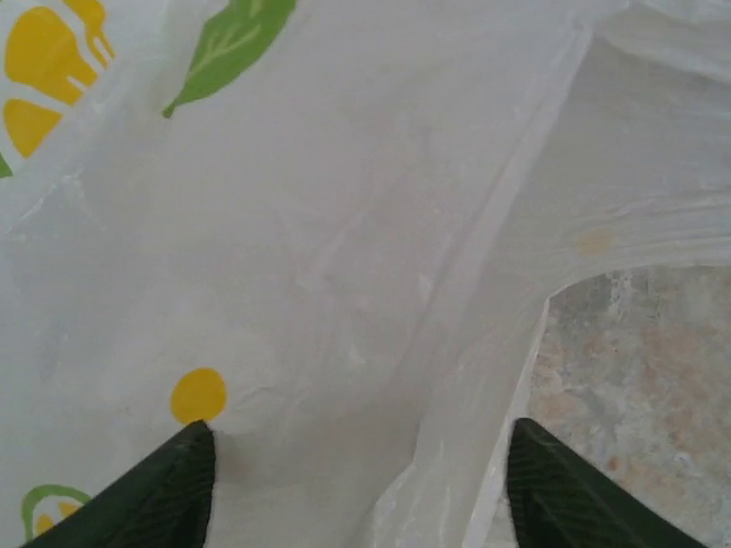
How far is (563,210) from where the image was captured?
21.1 cm

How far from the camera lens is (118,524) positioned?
63 millimetres

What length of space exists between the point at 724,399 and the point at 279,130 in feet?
0.694

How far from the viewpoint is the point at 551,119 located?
0.683 ft

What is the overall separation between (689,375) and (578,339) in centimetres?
4.4

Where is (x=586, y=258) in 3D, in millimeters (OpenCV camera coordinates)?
(95, -7, 215)

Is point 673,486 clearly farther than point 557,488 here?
Yes

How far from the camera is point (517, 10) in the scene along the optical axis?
8.26 inches

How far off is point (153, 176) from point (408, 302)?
0.124 m

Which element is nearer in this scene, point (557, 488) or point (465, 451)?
point (557, 488)

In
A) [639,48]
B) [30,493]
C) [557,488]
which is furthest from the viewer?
[639,48]

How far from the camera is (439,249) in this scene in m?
0.203

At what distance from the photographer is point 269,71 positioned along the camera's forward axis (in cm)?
21.7

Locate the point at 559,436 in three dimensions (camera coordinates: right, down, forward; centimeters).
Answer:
(7.8, 6.5, 19.8)

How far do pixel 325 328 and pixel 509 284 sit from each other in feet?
0.256

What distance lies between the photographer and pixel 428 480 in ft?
0.631

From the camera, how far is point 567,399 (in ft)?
0.664

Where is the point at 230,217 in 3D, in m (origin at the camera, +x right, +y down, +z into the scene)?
(-0.057, -0.024, 0.208)

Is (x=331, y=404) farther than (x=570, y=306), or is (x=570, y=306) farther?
(x=570, y=306)

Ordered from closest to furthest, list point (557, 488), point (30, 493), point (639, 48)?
point (557, 488)
point (30, 493)
point (639, 48)

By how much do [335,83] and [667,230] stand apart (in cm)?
15.7

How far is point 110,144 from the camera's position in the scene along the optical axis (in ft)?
0.698

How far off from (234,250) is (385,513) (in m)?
0.121
